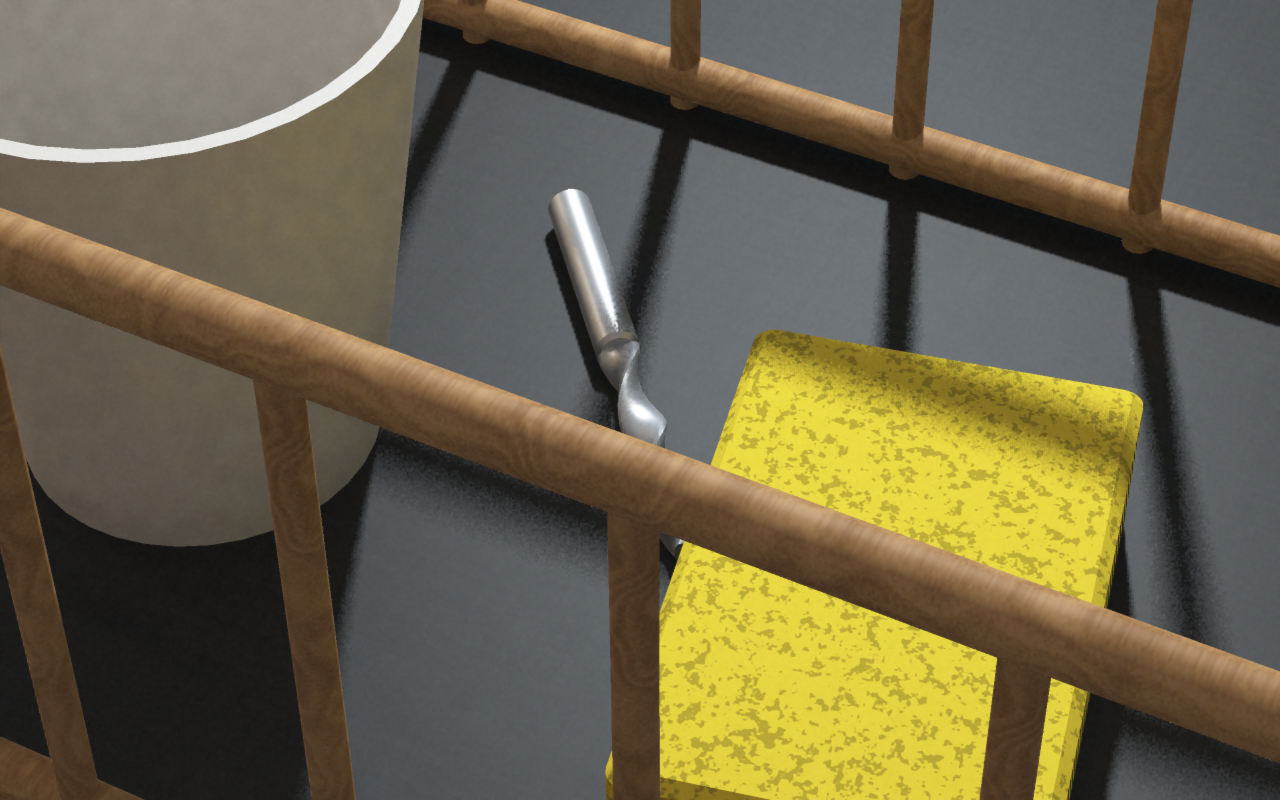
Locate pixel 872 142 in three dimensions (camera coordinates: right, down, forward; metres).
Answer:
(0.045, -0.050, 0.550)

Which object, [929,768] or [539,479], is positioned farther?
[929,768]

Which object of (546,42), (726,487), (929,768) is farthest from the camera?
(546,42)

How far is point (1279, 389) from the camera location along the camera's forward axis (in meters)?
0.511

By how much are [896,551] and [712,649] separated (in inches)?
4.81

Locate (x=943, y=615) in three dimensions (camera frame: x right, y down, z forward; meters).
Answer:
(0.033, 0.023, 0.305)

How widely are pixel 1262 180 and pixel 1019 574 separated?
150 mm

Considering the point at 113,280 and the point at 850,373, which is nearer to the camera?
the point at 113,280

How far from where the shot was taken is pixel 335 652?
0.376 metres

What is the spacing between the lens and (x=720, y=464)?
1.494ft

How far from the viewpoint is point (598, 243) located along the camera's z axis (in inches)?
20.84

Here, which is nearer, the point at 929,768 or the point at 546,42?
the point at 929,768

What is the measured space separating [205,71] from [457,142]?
3.03 inches

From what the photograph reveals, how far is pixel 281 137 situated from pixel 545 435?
4.39 inches

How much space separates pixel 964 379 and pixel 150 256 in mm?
137

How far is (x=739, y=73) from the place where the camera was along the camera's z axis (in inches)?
22.11

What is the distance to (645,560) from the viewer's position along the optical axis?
0.328 metres

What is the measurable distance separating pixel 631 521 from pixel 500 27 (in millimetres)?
272

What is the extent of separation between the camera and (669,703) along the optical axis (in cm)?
41.9

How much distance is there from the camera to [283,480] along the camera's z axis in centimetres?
35.0

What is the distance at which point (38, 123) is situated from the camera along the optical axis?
49.1cm

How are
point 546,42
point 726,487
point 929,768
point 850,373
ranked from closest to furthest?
point 726,487
point 929,768
point 850,373
point 546,42

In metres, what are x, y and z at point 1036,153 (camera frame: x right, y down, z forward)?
(0.079, -0.049, 0.560)
